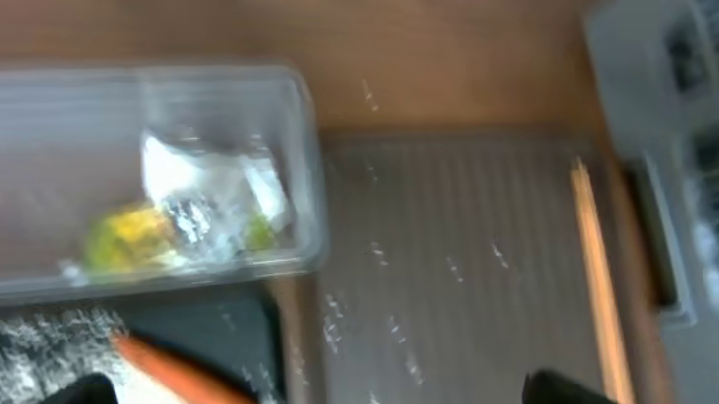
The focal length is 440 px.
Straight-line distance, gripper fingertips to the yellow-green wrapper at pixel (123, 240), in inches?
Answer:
10.8
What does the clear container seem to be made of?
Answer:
Clear plastic
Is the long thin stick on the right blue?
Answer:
No, the long thin stick on the right is orange-tan.
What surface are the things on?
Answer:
They are on a brown surface that looks like a wooden table.
